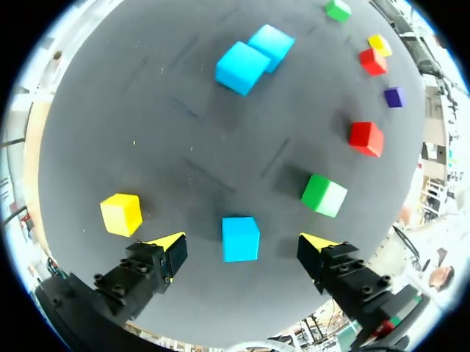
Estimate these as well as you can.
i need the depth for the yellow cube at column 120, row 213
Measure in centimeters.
9.9 cm from the camera.
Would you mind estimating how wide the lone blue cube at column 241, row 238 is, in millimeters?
roughly 30 mm
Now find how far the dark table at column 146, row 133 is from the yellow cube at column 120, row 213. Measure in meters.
Around 0.073 m.
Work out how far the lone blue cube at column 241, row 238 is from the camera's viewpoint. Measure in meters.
0.117 m from the camera.
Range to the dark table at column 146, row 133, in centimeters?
11.4 cm or so.
